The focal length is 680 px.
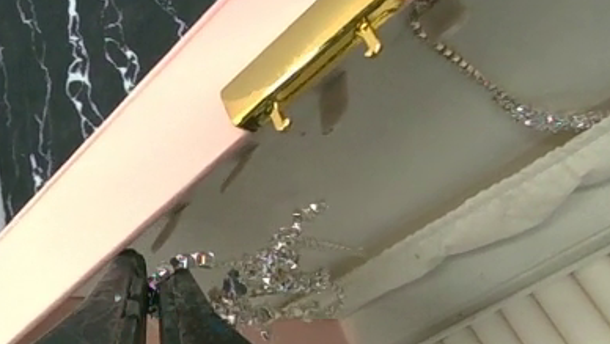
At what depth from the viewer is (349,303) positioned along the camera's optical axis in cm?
26.7

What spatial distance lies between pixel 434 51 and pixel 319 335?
0.509 feet

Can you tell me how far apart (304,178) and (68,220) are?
54 millimetres

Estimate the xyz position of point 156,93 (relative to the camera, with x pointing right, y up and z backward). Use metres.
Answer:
(-0.028, 0.015, -0.126)

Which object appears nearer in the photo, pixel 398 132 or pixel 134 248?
pixel 134 248

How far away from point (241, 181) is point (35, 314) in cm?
5.4

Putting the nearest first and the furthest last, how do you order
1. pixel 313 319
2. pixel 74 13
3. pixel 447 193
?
pixel 447 193 < pixel 313 319 < pixel 74 13

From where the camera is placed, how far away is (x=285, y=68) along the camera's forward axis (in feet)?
0.35

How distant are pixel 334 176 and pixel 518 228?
0.292ft

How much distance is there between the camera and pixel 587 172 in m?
0.21

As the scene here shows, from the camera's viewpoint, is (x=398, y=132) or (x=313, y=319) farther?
(x=313, y=319)

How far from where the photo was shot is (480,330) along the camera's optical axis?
0.896 feet

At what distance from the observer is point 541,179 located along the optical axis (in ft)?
0.70

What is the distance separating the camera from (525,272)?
0.871 ft

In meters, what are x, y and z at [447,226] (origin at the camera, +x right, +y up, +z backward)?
(0.043, -0.017, -0.225)

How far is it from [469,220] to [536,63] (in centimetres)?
7.0

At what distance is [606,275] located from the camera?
0.836 ft

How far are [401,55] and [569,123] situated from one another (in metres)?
0.08

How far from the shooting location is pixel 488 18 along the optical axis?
0.14 meters

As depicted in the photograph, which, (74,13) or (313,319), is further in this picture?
(74,13)

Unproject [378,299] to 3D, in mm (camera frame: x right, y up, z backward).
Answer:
(27, -49, -272)

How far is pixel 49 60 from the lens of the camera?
502mm

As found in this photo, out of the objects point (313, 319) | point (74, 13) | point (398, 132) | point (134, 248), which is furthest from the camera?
point (74, 13)
